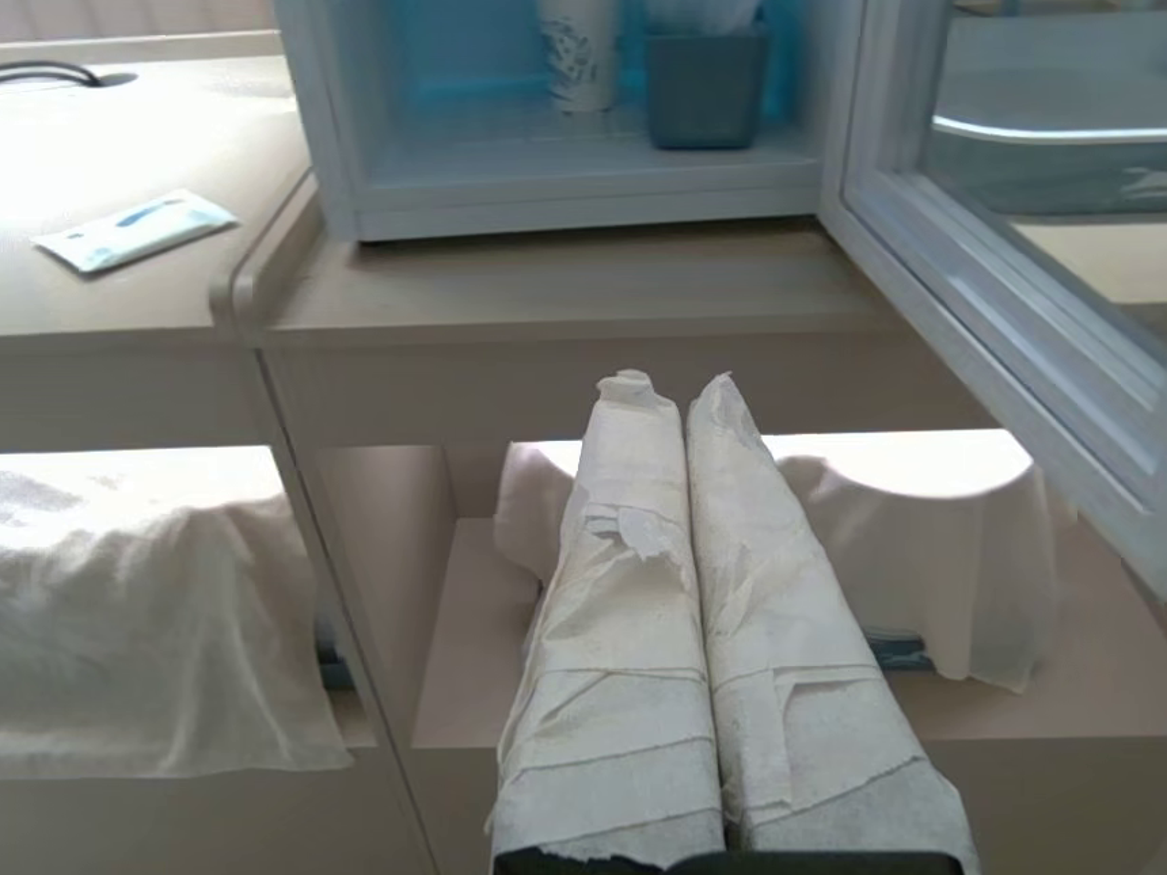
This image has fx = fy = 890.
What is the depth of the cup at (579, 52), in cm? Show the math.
True span ≈ 5.4 cm
Opposite edges: (546, 52), (618, 52)
Apparent span = 618 - 546 = 72 px
Distance = focal length · true span / apparent span = 890 · 5.4 / 72 = 66.8 cm
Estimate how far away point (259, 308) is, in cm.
57.1
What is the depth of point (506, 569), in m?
1.070
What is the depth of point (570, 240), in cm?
63.9
